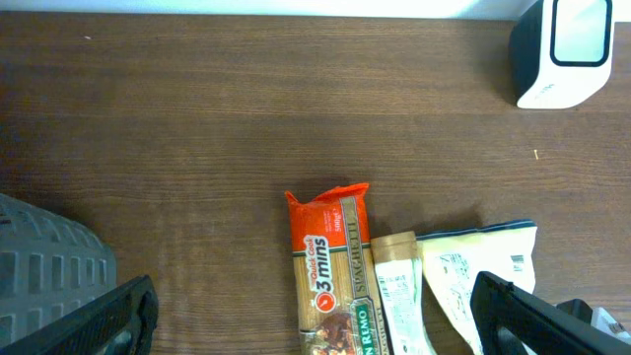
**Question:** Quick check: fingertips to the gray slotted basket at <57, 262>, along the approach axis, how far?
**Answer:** Around 113 mm forward.

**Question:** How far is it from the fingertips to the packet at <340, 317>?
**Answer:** About 241 mm straight-line.

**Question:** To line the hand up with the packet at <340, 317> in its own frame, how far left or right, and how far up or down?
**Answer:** You'd move 24 mm right and 187 mm down.

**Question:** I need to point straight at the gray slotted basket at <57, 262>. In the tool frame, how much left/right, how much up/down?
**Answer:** Go 193 mm left and 89 mm down.

